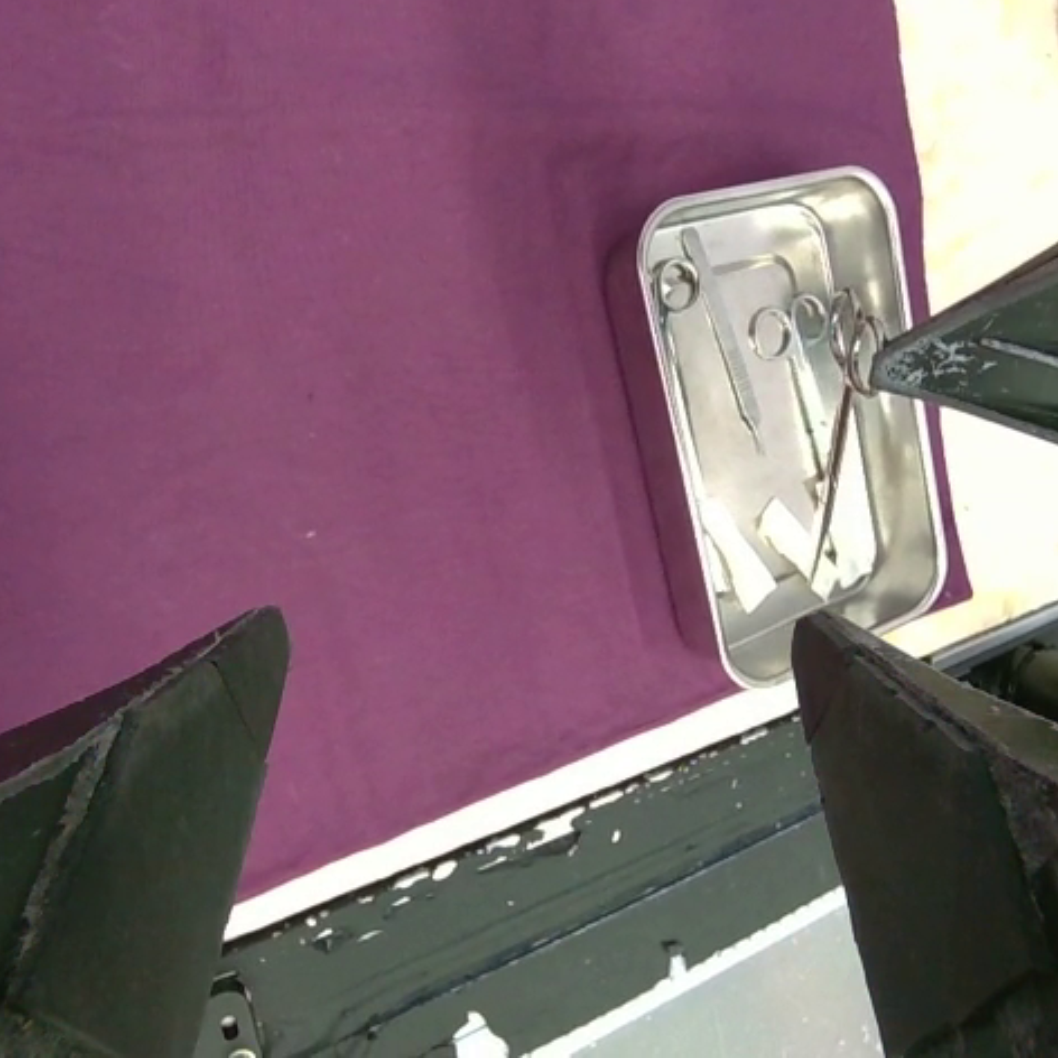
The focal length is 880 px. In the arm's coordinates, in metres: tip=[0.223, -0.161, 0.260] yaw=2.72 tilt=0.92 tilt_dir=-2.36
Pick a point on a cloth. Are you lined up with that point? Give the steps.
Cloth: pixel (207, 319)
Where the gripper would land if lowered vertically: (299, 551)
Gap right in the picture ~ -0.037 m
Gap up in the picture ~ 0.095 m
Picture right, in the arm's axes = (cos(yaw), sin(yaw)) = (cos(2.72), sin(2.72)) = (-0.912, 0.409)
Picture up, in the arm's axes = (-sin(yaw), cos(yaw)) = (-0.409, -0.912)
Move = gap right * picture right + gap up * picture up = -0.037 * (-0.912, 0.409) + 0.095 * (-0.409, -0.912) = (-0.005, -0.102) m
New position = tip + move = (0.223, -0.161) + (-0.005, -0.102) = (0.218, -0.263) m
Distance to move = sqrt((-0.005)**2 + (-0.102)**2) = 0.102 m
Lined up (within 0.02 m)? 0.102 >= 0.02, so no
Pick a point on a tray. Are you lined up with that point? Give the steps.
Tray: pixel (817, 234)
Where the gripper would land if lowered vertically: (299, 551)
Gap right in the picture ~ 0.279 m
Gap up in the picture ~ 0.168 m
Picture right, in the arm's axes = (cos(yaw), sin(yaw)) = (cos(2.72), sin(2.72)) = (-0.912, 0.409)
Picture up, in the arm's axes = (-sin(yaw), cos(yaw)) = (-0.409, -0.912)
Move = gap right * picture right + gap up * picture up = 0.279 * (-0.912, 0.409) + 0.168 * (-0.409, -0.912) = (-0.323, -0.039) m
New position = tip + move = (0.223, -0.161) + (-0.323, -0.039) = (-0.100, -0.200) m
Distance to move = sqrt((-0.323)**2 + (-0.039)**2) = 0.325 m
Lined up (within 0.02 m)? 0.325 >= 0.02, so no
